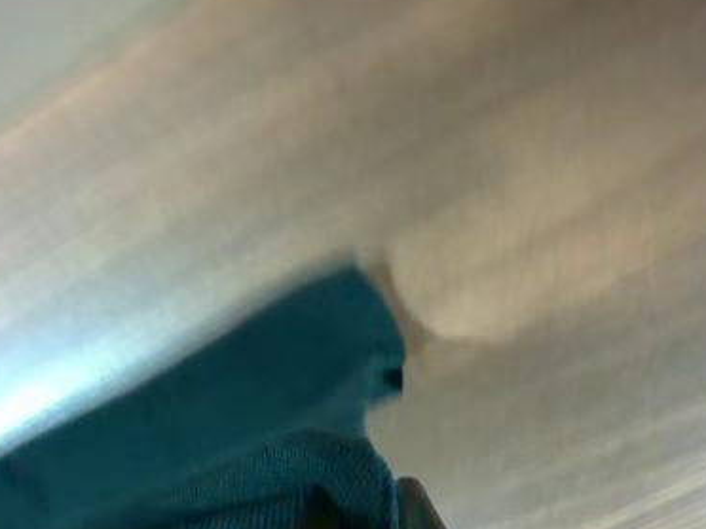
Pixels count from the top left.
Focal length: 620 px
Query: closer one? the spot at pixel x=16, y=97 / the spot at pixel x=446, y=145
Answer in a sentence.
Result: Checking the spot at pixel x=16, y=97 against the spot at pixel x=446, y=145, the one with less depth is the spot at pixel x=446, y=145.
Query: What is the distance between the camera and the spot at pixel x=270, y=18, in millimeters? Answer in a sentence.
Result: The spot at pixel x=270, y=18 lies at roughly 501 millimetres from the camera.
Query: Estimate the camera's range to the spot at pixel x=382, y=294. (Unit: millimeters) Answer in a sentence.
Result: Looking through the camera, the spot at pixel x=382, y=294 is about 421 millimetres away.
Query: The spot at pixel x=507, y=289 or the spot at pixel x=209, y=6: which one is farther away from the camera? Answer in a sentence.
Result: Depth comparison of the spot at pixel x=507, y=289 and the spot at pixel x=209, y=6: the farther is the spot at pixel x=209, y=6.
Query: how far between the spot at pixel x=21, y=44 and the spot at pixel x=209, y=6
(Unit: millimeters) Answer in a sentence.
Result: Measured point to point, the spot at pixel x=21, y=44 and the spot at pixel x=209, y=6 are 153 millimetres apart.
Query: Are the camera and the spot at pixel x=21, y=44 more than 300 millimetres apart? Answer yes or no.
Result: Yes
